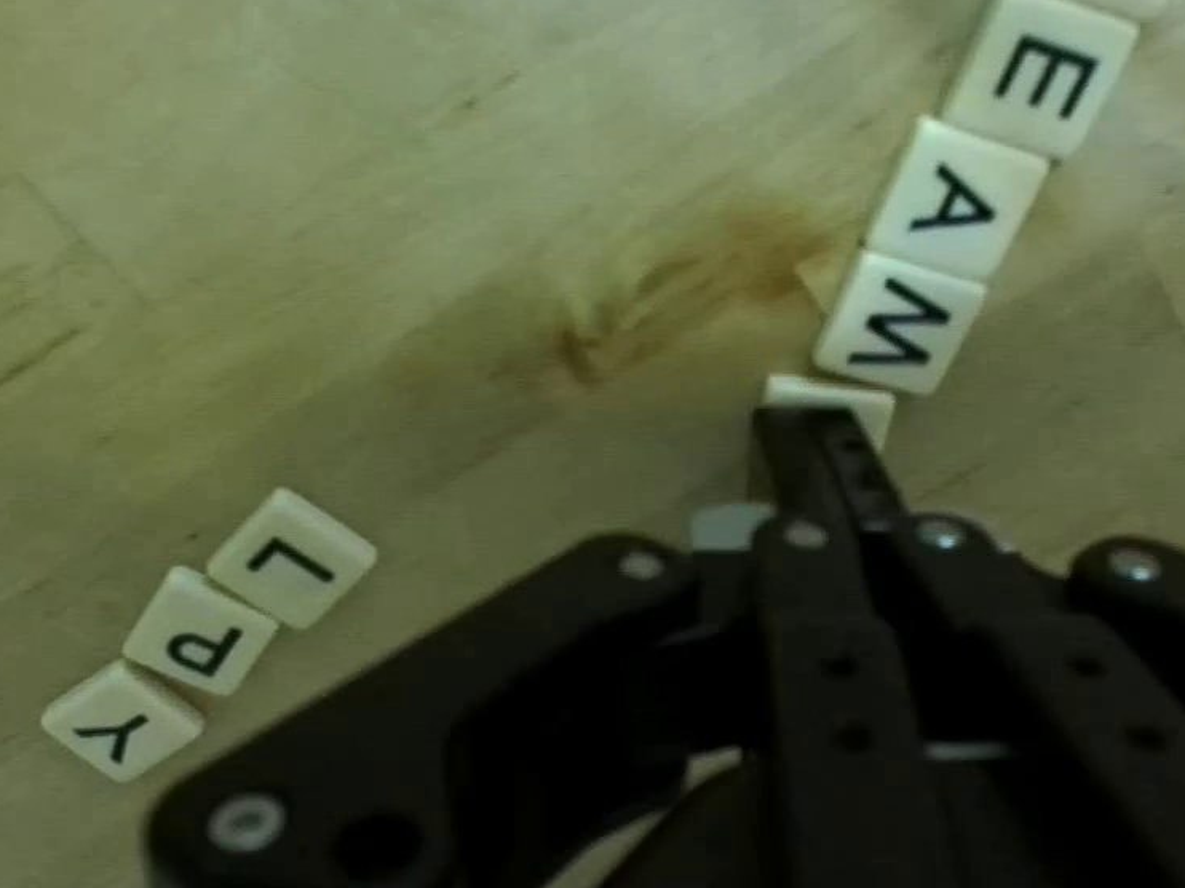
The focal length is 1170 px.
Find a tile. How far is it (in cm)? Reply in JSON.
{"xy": [291, 561], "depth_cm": 17.6}
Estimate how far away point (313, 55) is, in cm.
14.4
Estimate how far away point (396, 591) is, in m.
0.185
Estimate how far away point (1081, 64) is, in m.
0.146
